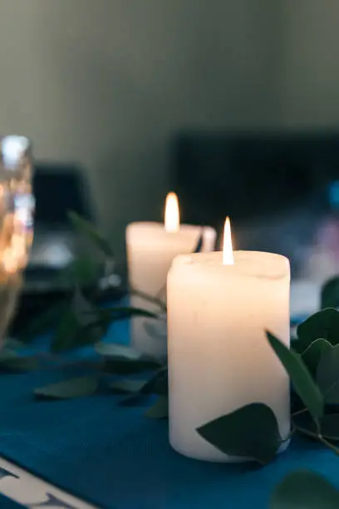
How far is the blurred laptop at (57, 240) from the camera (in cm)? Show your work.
Opposite edges: (53, 164), (28, 336)
Physical size ≈ 20.5 cm
Size in the image = √((53 − 28)² + (336 − 164)²) = 174 px
Focal length ≈ 1260 px
Depth = focal length × physical size ÷ size in the image = 1260 × 20.5 ÷ 174 = 148.4 cm
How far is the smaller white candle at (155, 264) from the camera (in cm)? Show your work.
Opposite edges: (193, 225), (137, 350)
Physical size ≈ 10.2 cm
Size in the image = √((193 − 137)² + (350 − 225)²) = 137 px
Depth = focal length × physical size ÷ size in the image = 1260 × 10.2 ÷ 137 = 93.8 cm
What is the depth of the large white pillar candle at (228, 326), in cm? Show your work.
Opposite edges: (228, 219), (228, 462)
Physical size ≈ 14.3 cm
Size in the image = 462 − 219 = 243 px
Depth = focal length × physical size ÷ size in the image = 1260 × 14.3 ÷ 243 = 74.1 cm
